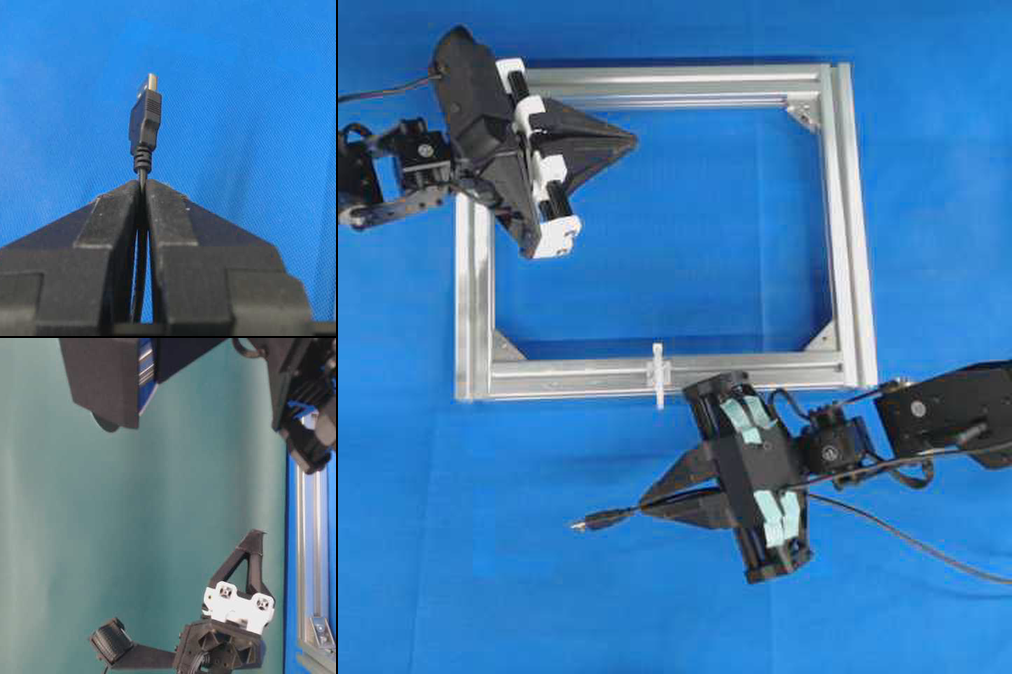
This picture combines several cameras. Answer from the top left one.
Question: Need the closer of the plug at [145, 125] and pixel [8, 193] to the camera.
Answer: The plug at [145, 125]

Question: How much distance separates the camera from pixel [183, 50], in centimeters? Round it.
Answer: 28 centimeters

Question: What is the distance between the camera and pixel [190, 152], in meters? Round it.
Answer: 0.24 meters

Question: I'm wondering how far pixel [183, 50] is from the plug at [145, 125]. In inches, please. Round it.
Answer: 6 inches

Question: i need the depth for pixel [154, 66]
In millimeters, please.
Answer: 270 millimeters

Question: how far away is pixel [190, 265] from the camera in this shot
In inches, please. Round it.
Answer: 3 inches

